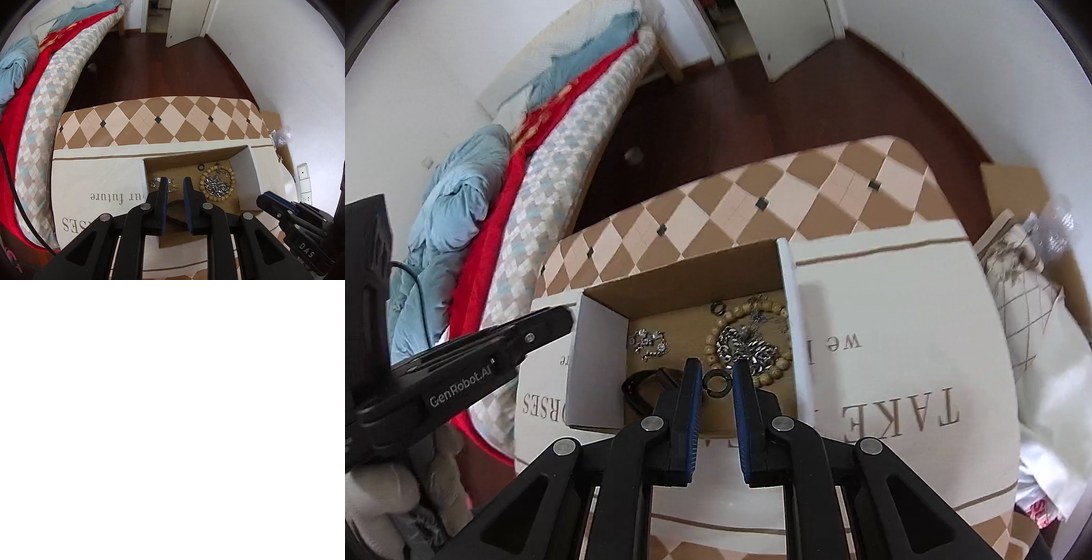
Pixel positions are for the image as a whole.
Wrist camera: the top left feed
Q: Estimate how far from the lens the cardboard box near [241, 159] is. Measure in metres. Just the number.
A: 0.223
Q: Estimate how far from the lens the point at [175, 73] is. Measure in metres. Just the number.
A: 1.000
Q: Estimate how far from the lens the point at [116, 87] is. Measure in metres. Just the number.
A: 0.862
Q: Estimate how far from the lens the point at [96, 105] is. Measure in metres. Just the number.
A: 0.780
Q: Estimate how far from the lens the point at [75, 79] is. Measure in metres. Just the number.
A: 0.358
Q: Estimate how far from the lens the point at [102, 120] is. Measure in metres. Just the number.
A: 0.257
